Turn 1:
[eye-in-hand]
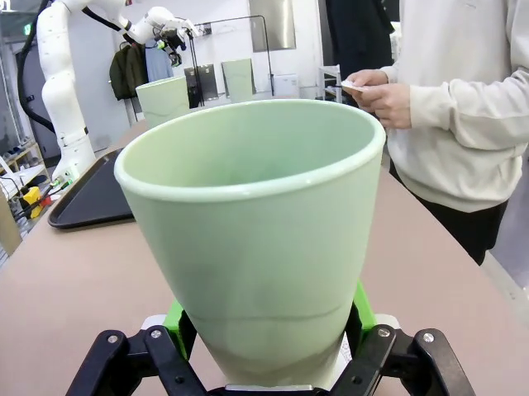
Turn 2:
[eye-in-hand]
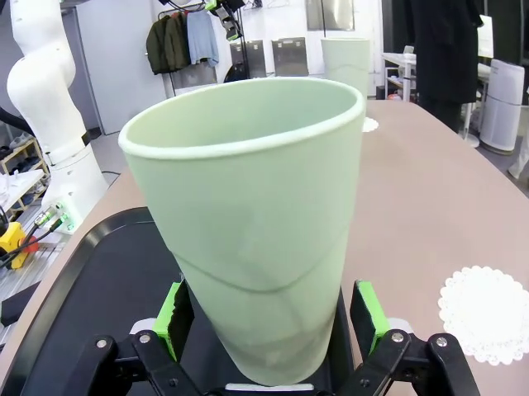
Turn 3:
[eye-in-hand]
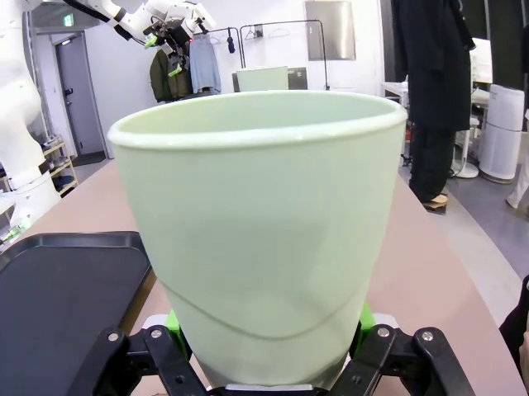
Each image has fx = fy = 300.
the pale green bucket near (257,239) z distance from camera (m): 0.06
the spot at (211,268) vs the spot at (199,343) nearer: spot at (211,268)
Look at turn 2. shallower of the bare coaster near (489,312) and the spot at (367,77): bare coaster near (489,312)
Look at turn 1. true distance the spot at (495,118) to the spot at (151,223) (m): 0.48
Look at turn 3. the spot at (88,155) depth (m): 4.23
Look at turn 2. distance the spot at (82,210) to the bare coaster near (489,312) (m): 0.68
